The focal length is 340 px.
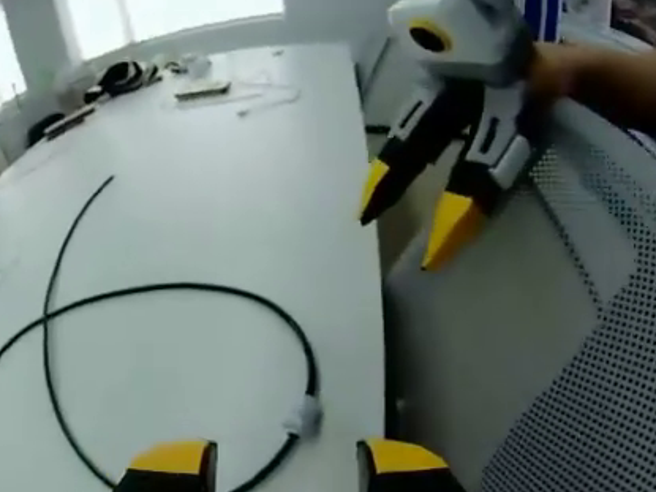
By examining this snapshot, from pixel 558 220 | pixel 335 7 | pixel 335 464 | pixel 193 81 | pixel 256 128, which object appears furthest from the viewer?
pixel 335 7

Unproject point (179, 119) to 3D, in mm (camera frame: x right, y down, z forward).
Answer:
(-349, -322, 722)

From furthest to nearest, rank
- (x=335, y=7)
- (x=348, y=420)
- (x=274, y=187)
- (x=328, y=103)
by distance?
(x=335, y=7) → (x=328, y=103) → (x=274, y=187) → (x=348, y=420)

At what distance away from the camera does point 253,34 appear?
1.809m

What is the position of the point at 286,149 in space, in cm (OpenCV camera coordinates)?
(-6.6, -16.4, 54.6)

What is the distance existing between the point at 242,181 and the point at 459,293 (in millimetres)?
353

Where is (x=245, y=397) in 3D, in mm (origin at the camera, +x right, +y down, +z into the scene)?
(-63, 119, 238)

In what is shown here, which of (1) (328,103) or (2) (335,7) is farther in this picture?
(2) (335,7)

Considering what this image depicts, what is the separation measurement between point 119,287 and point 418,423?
337 mm

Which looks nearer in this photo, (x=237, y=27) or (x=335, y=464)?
(x=335, y=464)

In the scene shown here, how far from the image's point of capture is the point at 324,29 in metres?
1.800

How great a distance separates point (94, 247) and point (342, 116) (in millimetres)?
521

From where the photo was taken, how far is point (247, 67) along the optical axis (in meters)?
1.120

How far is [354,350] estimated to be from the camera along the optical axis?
272mm

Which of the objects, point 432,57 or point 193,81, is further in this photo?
point 193,81

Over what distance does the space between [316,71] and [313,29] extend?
115.4 cm

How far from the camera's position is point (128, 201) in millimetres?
457

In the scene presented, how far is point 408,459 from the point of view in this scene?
0.270ft

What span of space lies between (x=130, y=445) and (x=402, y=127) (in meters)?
0.323

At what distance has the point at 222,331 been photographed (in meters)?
0.285

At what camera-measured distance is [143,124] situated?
29.09 inches

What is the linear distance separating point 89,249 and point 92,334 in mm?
161

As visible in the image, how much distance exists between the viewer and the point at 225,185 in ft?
1.531
